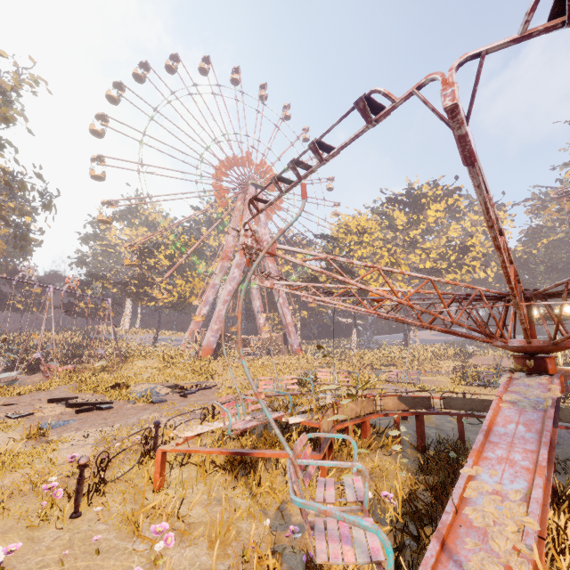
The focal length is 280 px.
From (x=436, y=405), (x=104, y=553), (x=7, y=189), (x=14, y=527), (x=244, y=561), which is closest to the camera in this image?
(x=244, y=561)

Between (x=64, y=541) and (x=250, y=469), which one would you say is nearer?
(x=64, y=541)

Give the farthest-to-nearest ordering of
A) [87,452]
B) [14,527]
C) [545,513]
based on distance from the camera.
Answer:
[87,452]
[14,527]
[545,513]

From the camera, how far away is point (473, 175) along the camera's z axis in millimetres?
1825

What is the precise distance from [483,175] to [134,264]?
38.7m

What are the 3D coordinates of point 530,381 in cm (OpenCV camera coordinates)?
(373, 147, 433)

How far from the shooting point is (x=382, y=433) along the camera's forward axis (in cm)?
772

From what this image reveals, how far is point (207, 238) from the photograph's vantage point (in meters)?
74.9

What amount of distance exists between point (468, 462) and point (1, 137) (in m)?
29.7

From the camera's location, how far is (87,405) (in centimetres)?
1176

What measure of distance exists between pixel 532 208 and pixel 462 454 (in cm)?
9206

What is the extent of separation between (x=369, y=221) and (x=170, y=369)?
2850cm

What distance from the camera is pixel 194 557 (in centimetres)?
333

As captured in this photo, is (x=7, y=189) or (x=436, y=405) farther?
(x=7, y=189)

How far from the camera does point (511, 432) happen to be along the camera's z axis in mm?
3389

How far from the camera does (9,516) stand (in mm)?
3865

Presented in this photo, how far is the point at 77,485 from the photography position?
161 inches

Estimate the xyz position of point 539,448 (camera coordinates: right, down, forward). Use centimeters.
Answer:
(272, 175, 305)

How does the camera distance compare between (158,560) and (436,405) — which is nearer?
(158,560)

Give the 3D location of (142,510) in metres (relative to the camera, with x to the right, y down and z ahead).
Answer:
(-1.95, 3.10, 3.92)

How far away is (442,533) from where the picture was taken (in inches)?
93.4

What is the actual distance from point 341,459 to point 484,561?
13.7ft

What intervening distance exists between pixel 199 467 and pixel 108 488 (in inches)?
58.5
